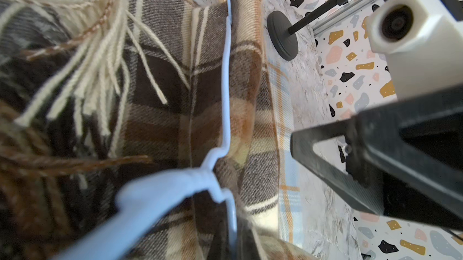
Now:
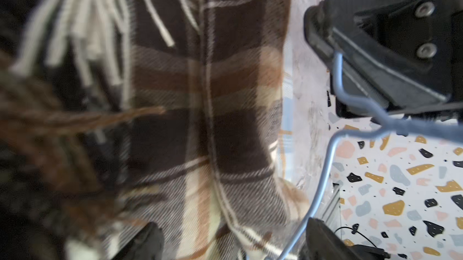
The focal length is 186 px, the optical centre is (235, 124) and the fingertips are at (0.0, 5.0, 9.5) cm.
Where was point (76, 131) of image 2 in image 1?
[56, 174]
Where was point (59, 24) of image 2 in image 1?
[65, 88]
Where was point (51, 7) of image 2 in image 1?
[62, 76]
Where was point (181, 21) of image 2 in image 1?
[176, 85]
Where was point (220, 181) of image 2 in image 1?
[198, 242]
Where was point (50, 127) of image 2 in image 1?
[33, 169]
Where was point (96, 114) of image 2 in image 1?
[80, 160]
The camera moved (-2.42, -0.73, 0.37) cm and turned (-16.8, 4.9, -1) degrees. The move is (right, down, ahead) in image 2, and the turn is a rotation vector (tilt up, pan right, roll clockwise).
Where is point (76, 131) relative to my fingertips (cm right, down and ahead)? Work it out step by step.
Same point in image 1: (56, 174)
Lens distortion: small
Without the rotation = (56, 174) rotated by (16.8, -4.9, 1) degrees = (29, 117)
Shift in x = 29 − 76 = -47 px
Pixels from centre = 29 − 235 = -206 px
Depth = (focal length × move right − pixels from centre × move ahead) / shift = (186 × (-2.42) − (-206) × 0.37) / (-47) = (-450.12 − (-76.22)) / (-47) = -373.9 / (-47) = 8.0 cm
Right of the camera = (x − centre x) × depth / focal length = (76 − 235) × 8.0 / 186 = -6.8 cm
Down from the camera = (y − centre y) × depth / focal length = (131 − 124) × 8.0 / 186 = 0.3 cm
Offset = (right, down, depth) − fingertips = (-6.8, 0.3, 8.0) − (0.0, 5.0, 9.5) = (-6.8, -4.7, -1.5) cm
Between the fingers? no
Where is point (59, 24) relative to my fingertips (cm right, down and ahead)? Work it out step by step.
Same point in image 1: (65, 88)
Lens distortion: small
Without the rotation = (65, 88) rotated by (16.8, -4.9, 1) degrees = (11, 15)
Shift in x = 11 − 59 = -48 px
Pixels from centre = 11 − 235 = -224 px
Depth = (focal length × move right − pixels from centre × move ahead) / shift = (186 × (-2.42) − (-224) × 0.37) / (-48) = (-450.12 − (-82.88)) / (-48) = -367.24 / (-48) = 7.7 cm
Right of the camera ≈ -7.2 cm
Down from the camera ≈ -3.9 cm
Offset = (right, down, depth) − fingertips = (-7.2, -3.9, 7.7) − (0.0, 5.0, 9.5) = (-7.2, -8.9, -1.8) cm
Between the fingers? no
